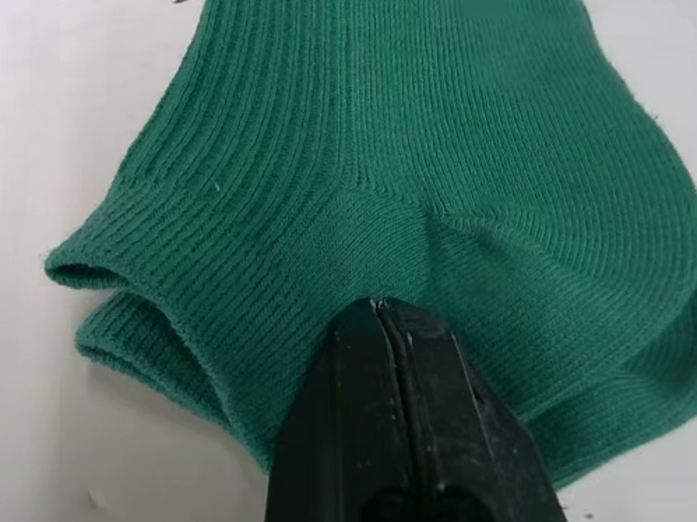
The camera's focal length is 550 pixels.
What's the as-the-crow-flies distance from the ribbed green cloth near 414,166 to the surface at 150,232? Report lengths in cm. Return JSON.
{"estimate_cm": 5.0}
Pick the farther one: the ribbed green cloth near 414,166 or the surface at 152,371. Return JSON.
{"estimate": "ribbed green cloth near 414,166"}
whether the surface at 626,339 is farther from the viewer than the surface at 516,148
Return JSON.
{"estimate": false}
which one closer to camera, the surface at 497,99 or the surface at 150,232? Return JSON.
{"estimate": "surface at 150,232"}
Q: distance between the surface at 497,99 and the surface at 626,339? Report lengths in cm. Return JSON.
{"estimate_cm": 5.5}
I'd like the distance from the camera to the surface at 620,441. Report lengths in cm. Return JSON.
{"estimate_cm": 8.4}
